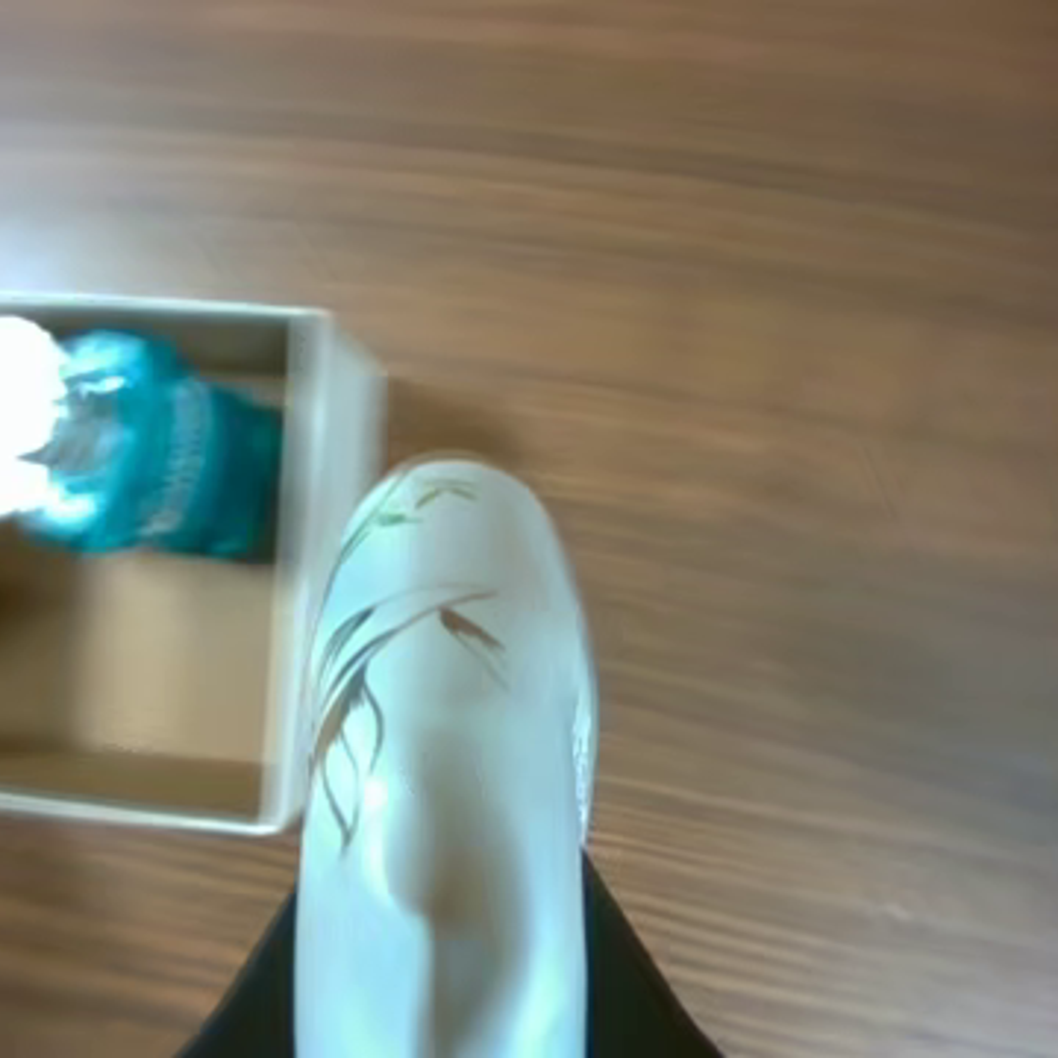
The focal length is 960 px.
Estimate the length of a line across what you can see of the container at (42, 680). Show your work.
Actual span ≈ 19.0 cm
Opposite edges: (66, 815), (114, 297)
Span in pixels = sqrt((114 - 66)^2 + (815 - 297)^2) = 520 px
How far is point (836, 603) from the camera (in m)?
0.410
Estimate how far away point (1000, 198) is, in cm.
41.3
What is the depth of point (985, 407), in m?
0.408
